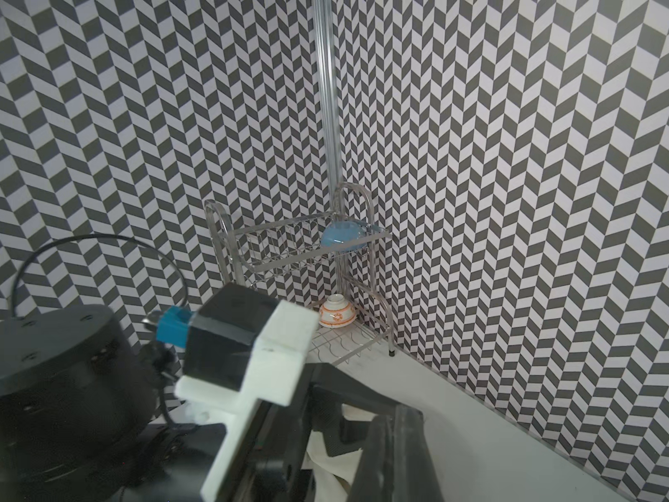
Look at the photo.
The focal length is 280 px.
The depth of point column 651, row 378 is 0.353 m.
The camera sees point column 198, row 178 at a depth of 0.650 m.
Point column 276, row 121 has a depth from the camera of 0.709 m.
